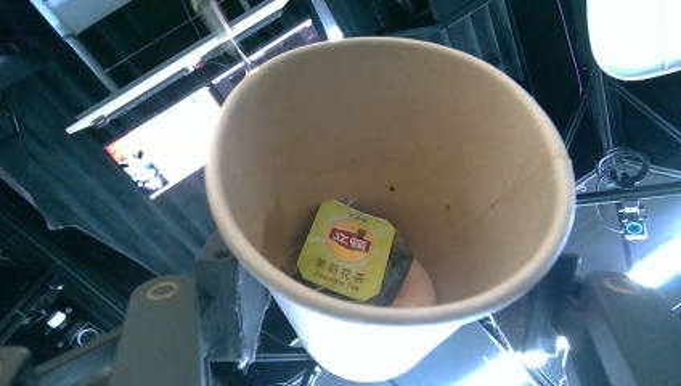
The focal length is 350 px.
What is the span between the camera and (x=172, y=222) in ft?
7.063

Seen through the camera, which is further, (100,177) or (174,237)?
(174,237)

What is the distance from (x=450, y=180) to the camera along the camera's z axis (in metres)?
0.110

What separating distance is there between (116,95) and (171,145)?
552mm

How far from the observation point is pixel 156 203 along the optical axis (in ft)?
6.826

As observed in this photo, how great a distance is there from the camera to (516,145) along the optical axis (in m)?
0.080

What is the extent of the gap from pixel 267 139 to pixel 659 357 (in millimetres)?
85

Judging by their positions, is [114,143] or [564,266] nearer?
[564,266]

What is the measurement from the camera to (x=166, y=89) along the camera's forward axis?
1.792m

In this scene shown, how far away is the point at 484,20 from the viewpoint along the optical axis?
2261 millimetres

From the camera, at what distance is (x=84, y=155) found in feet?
6.181

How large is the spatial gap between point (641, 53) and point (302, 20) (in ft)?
5.503

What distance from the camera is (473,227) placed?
100 mm

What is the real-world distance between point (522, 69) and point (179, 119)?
2.308m

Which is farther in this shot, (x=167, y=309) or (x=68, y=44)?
(x=68, y=44)

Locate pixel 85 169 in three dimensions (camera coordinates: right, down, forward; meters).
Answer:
(-1.403, -0.127, 1.914)

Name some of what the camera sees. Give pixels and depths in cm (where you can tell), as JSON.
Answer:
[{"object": "tan paper cup", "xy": [386, 193], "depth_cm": 14.1}, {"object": "yellow-and-orange tea tag", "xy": [346, 250]}]

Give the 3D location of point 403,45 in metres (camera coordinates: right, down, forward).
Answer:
(0.016, -0.037, 0.087)
